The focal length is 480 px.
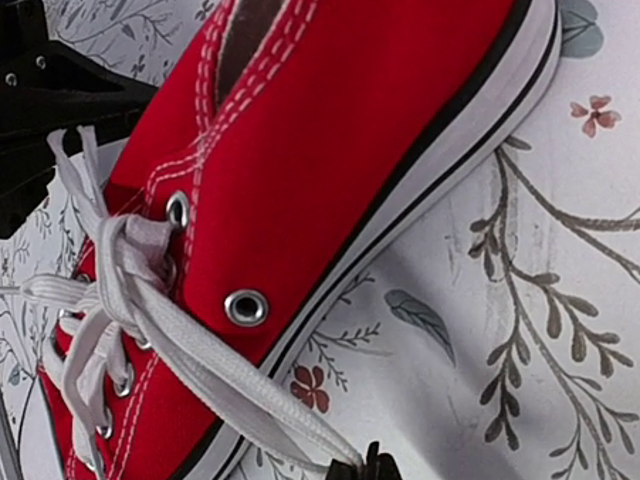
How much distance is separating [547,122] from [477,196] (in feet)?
0.080

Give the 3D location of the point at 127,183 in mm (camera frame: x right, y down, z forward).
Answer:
(-52, -15, 123)

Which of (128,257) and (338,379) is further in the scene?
(338,379)

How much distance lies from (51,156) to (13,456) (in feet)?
0.910

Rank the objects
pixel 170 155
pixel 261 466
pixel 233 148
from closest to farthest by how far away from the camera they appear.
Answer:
pixel 233 148 → pixel 170 155 → pixel 261 466

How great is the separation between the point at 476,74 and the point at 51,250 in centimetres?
26.7

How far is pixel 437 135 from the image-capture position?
9.0cm

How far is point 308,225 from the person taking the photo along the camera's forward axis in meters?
0.090

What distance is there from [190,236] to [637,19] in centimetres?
11.4

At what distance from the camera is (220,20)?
0.321ft

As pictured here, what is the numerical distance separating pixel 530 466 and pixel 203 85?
0.361 ft

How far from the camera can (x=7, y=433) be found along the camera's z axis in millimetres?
314

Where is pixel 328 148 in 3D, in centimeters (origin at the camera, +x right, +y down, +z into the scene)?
(0.1, -1.6, 8.3)

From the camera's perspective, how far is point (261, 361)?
0.106m

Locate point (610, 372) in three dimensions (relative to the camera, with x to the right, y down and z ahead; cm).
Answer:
(5.9, 2.8, 8.4)

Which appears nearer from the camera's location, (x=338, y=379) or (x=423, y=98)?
(x=423, y=98)

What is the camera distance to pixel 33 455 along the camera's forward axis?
0.477ft

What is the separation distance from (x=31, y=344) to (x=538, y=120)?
30.3 cm

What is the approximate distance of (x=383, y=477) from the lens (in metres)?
0.080

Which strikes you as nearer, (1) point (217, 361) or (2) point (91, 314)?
(1) point (217, 361)

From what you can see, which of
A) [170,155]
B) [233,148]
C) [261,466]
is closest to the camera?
[233,148]

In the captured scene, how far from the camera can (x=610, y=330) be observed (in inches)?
3.37

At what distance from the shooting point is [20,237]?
31.4cm
